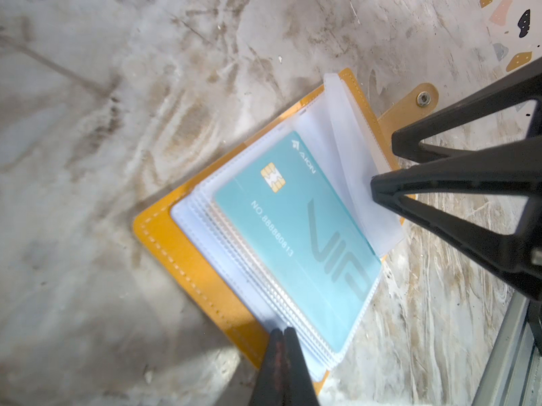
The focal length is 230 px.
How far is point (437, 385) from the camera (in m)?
0.158
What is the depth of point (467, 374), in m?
0.183
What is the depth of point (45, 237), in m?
0.069
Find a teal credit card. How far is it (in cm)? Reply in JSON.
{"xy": [283, 206], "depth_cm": 10.1}
